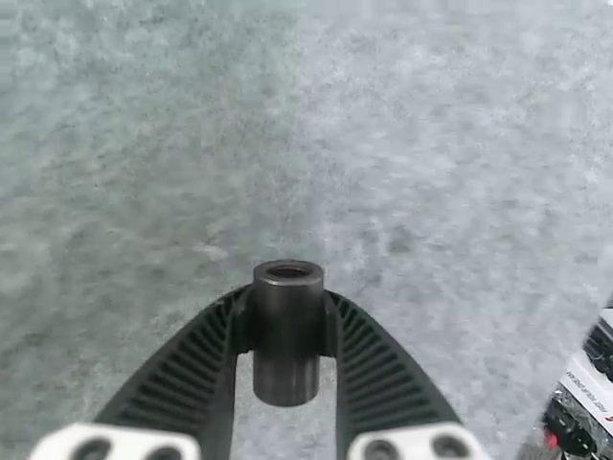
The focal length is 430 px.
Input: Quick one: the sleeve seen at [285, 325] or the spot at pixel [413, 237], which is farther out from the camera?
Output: spot at pixel [413, 237]
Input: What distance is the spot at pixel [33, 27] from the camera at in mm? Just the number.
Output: 146
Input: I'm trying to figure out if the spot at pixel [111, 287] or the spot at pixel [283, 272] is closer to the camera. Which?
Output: spot at pixel [283, 272]
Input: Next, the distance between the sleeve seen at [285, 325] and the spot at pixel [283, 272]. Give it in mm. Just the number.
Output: 15
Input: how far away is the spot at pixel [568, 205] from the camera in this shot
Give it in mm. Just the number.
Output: 220
